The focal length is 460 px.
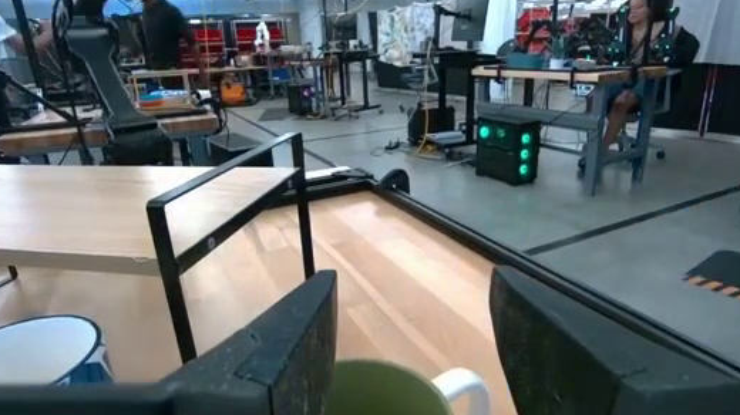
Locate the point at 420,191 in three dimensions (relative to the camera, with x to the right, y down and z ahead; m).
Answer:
(0.374, -0.121, 3.457)

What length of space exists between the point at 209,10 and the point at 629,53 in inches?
157.46

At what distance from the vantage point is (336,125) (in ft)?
18.356

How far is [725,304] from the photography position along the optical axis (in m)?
1.893

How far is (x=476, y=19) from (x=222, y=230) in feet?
12.910

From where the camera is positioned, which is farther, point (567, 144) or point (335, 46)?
point (335, 46)

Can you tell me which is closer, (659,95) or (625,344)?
(625,344)

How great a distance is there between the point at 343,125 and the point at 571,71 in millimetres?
3025

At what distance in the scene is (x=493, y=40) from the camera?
4046 mm

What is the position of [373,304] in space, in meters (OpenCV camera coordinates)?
(0.003, 0.098, 0.466)

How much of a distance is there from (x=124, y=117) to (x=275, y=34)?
15.367 feet

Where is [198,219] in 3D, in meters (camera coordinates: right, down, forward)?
(-0.113, 0.008, 0.304)

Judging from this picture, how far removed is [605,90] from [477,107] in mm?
1084

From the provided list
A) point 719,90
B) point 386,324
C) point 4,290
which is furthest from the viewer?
point 719,90

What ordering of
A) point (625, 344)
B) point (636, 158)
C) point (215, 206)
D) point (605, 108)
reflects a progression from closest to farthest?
point (625, 344) → point (215, 206) → point (605, 108) → point (636, 158)

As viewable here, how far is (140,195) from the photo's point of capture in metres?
0.384

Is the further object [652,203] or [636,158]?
[636,158]

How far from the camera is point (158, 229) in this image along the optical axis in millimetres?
242

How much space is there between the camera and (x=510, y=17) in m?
3.940

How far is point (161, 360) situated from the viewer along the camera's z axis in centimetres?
39.6

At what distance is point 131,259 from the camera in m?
0.274

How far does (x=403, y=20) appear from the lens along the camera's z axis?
4.706m

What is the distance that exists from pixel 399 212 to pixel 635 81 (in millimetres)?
3103
